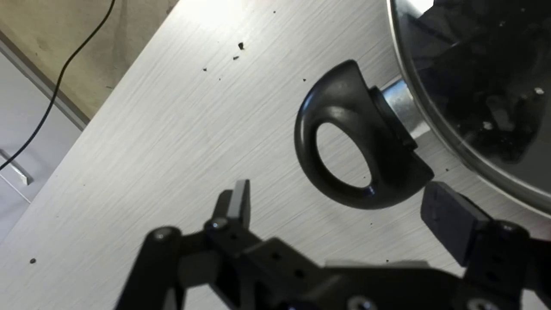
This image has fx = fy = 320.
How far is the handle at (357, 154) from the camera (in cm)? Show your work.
Physical size ≈ 7.7 cm
Opposite edges: (312, 88), (392, 205)
Size in pixels = √((392 − 312)² + (205 − 88)²) = 142 px
Depth = focal length × physical size ÷ size in pixels = 320 × 7.7 ÷ 142 = 17.4 cm
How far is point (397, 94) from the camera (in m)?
0.160
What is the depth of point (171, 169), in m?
0.342
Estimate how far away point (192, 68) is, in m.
0.292
